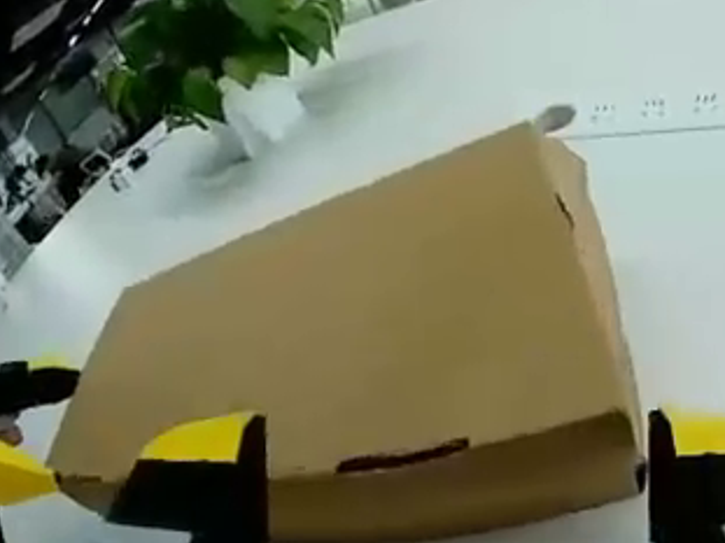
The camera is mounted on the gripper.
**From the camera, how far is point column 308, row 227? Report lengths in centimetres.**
Around 22.7 centimetres.

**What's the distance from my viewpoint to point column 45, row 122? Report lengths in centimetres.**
496.6 centimetres or so.

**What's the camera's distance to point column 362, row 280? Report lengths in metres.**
That's 0.180 metres.

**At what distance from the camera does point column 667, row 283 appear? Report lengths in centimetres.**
I'd estimate 21.2 centimetres.

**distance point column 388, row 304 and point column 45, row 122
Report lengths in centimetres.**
Straight line: 647.5 centimetres.

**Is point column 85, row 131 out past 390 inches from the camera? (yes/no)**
No

